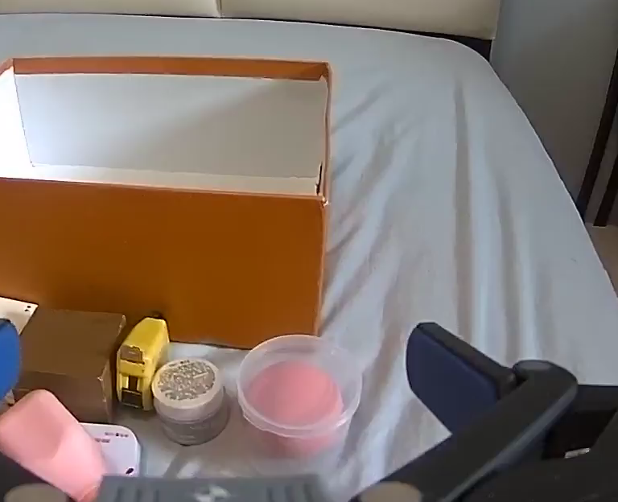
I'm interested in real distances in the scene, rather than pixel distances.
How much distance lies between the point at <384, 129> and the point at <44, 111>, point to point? 13 in
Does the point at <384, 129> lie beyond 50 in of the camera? no
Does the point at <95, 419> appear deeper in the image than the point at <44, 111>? no
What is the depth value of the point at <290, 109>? 19 in
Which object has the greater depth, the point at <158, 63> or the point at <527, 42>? the point at <527, 42>
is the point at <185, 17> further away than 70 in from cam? no
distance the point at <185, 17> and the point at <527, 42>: 24 in
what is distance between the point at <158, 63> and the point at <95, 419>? 12 in
